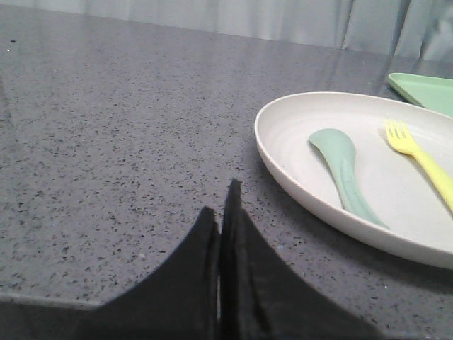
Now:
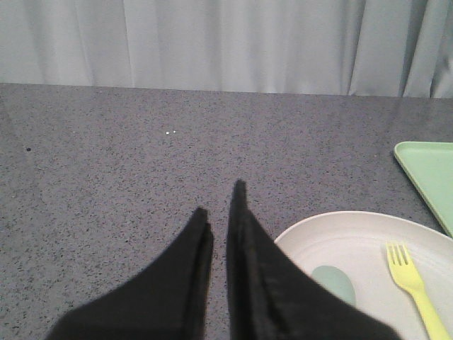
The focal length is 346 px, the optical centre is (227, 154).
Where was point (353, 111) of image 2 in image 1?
[347, 58]
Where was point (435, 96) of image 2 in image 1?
[424, 58]
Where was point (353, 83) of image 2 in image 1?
[347, 37]
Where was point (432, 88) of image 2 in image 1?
[422, 50]
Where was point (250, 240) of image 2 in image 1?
on the gripper
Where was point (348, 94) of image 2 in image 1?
[342, 48]
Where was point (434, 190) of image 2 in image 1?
[428, 105]
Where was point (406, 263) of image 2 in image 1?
[405, 138]
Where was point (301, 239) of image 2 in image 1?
[300, 111]
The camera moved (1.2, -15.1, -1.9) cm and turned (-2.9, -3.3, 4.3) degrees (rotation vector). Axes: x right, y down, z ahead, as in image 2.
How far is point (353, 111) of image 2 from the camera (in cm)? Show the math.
Same point in image 1: (347, 58)
Lens distortion: small
With the camera's turn undone = (347, 58) rotated by (2.9, 3.3, -4.3) degrees = (363, 27)
Shift in y = 27 - 111 = -84 px
Pixels from centre = 27 - 154 = -127 px
Depth = (focal length · move down - pixels from centre · move ahead) / shift = (346 · (-15.1) - (-127) · (-1.9)) / (-84) = (-5224.6 - 241.3) / (-84) = -5465.9 / (-84) = 65.1 cm
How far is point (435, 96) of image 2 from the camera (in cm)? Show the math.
Same point in image 1: (424, 58)
Lens distortion: small
With the camera's turn undone = (424, 58) rotated by (2.9, 3.3, -4.3) degrees = (446, 19)
Shift in y = 19 - 96 = -77 px
Pixels from centre = 19 - 154 = -135 px
Depth = (focal length · move down - pixels from centre · move ahead) / shift = (346 · (-15.1) - (-135) · (-1.9)) / (-77) = (-5224.6 - 256.5) / (-77) = -5481.1 / (-77) = 71.2 cm
